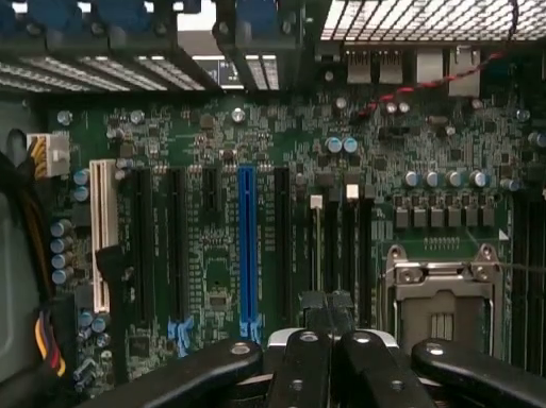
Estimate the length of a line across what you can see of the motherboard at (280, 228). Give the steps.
Physical size ≈ 27.3 cm
Endpoints: (51, 249), (513, 208)
Apparent size = √((513 − 51)² + (249 − 208)²) = 464 px
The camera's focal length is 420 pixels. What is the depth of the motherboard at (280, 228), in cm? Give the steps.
Distance from the camera = focal length × physical size ÷ apparent size = 420 × 27.3 ÷ 464 = 24.7 cm
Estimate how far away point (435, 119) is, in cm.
24.7
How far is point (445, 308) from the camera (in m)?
0.251
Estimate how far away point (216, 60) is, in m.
0.163
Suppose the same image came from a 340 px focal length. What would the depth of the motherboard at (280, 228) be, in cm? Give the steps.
Distance from the camera = focal length × physical size ÷ apparent size = 340 × 27.3 ÷ 464 = 20.0 cm
